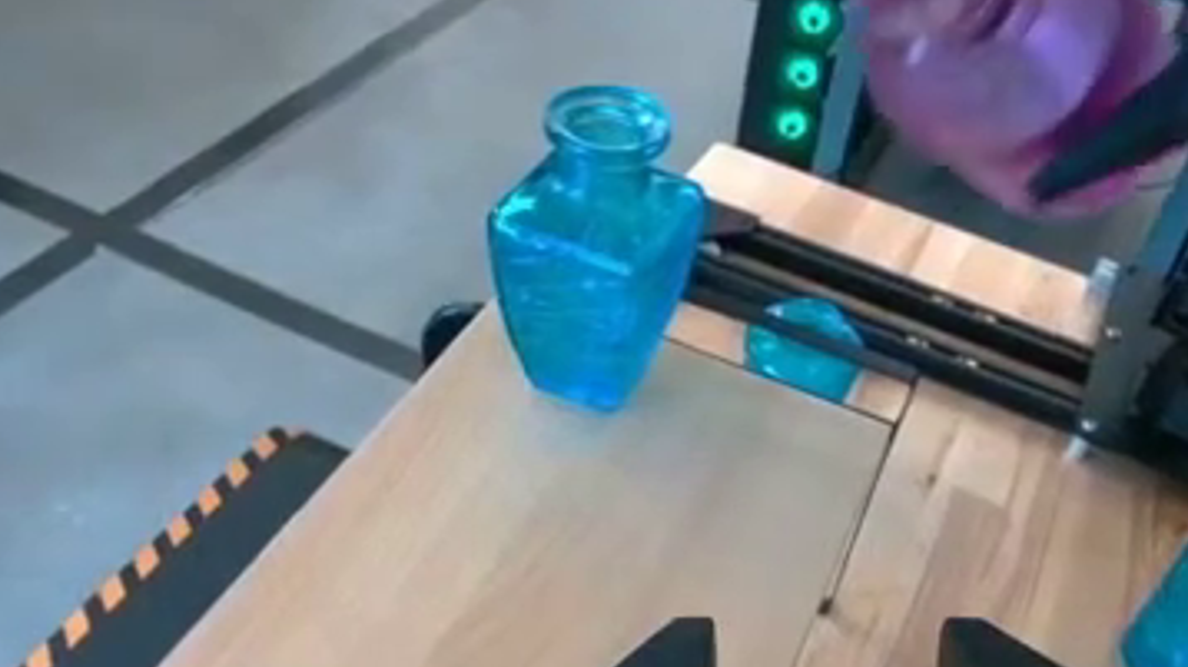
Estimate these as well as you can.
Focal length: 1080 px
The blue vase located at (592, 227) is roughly 7.7 cm across.
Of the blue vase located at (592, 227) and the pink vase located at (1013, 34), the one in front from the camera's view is the pink vase.
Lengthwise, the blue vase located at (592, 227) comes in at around 12.8 cm.
